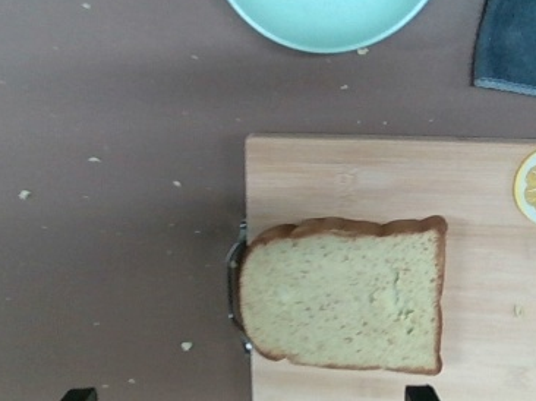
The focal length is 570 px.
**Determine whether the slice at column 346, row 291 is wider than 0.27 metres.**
Nope

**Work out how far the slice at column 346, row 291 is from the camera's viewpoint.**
About 39.3 centimetres

